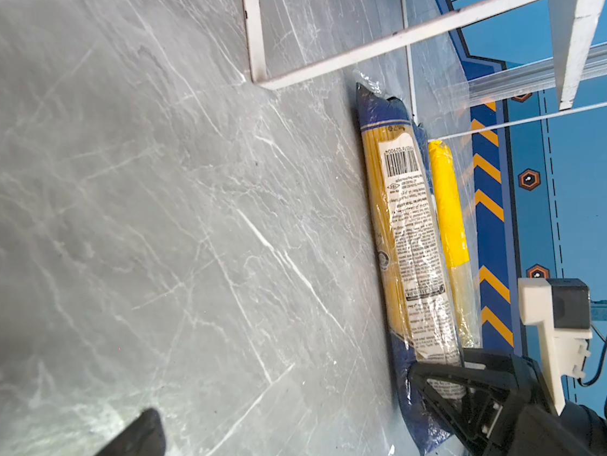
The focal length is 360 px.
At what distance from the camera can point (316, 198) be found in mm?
245

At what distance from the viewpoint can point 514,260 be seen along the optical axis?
0.737 meters

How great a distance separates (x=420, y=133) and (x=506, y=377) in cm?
22.6

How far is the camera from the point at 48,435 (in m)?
0.119

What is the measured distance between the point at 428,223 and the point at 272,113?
0.539 feet

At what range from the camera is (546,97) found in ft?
2.450

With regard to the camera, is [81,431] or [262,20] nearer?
[81,431]

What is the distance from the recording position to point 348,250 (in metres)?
0.274

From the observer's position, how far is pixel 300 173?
23.1 centimetres

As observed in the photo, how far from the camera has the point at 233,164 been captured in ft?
0.612

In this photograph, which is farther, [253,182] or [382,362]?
[382,362]

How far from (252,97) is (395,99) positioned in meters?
0.143

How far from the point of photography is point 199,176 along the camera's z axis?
0.556 feet

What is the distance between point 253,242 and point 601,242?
0.764 m

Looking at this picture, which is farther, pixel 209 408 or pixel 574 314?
pixel 574 314

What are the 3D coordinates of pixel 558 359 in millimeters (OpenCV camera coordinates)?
(195, 93, 257)

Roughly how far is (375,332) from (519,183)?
0.640 metres

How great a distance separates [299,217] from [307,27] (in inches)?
4.97

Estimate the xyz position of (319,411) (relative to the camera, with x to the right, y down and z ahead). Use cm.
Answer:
(1.2, 10.8, 23.1)

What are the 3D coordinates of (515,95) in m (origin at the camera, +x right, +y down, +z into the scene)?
(0.490, -0.285, 0.782)

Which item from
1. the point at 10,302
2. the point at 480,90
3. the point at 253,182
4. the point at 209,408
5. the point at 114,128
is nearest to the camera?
the point at 10,302

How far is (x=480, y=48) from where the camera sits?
0.719 meters

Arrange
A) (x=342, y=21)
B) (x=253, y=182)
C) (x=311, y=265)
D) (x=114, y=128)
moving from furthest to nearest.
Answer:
(x=342, y=21)
(x=311, y=265)
(x=253, y=182)
(x=114, y=128)
